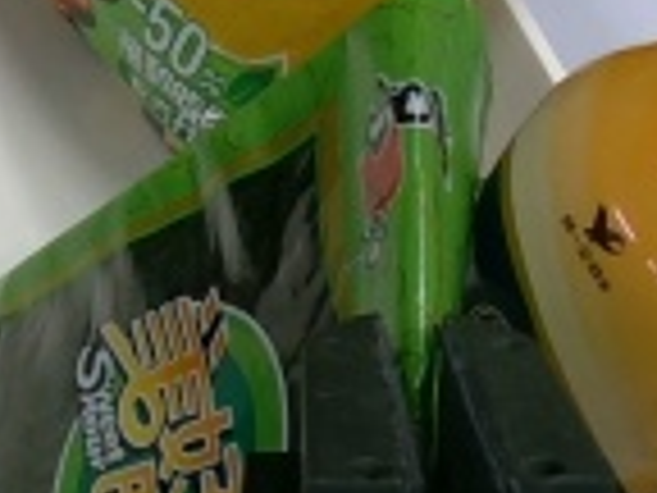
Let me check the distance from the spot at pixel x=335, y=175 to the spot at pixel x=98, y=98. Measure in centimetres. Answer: They're about 17.1cm apart.
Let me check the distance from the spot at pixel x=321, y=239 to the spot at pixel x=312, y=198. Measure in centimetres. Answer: They're about 0.8cm apart.
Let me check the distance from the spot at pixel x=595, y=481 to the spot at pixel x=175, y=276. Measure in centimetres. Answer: They're about 8.7cm apart.
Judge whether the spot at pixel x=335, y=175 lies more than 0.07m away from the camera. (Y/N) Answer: Y.
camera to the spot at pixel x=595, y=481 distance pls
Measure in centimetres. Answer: It's roughly 7.1cm from the lens.
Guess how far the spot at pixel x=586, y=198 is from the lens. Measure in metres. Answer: Its depth is about 0.121m.
